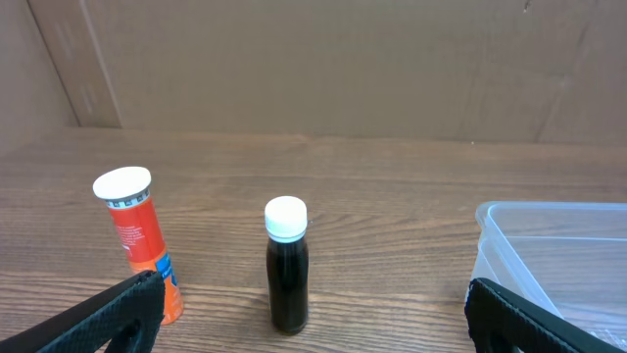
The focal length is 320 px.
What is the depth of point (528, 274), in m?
0.191
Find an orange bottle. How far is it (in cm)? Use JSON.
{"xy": [120, 186], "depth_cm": 20.3}
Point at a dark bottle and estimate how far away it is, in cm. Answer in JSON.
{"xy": [286, 210], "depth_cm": 22.2}
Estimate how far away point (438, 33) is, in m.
0.507
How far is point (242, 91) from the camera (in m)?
0.579
